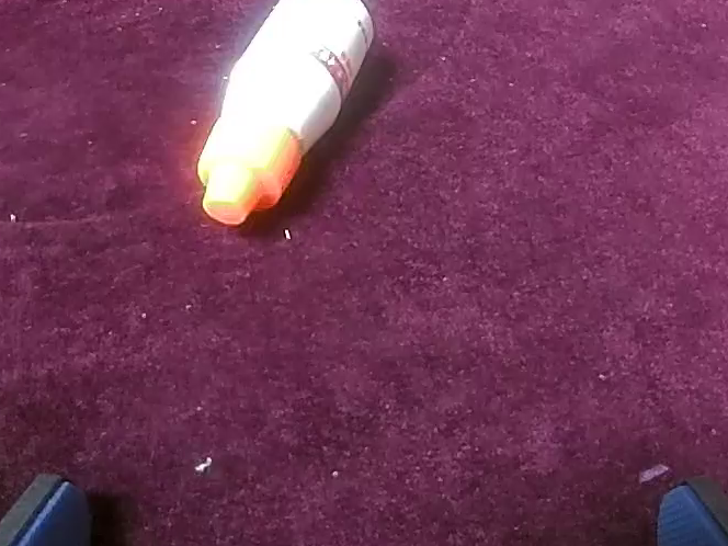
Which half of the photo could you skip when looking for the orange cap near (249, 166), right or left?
right

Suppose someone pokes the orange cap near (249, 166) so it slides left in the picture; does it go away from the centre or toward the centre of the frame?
away from the centre

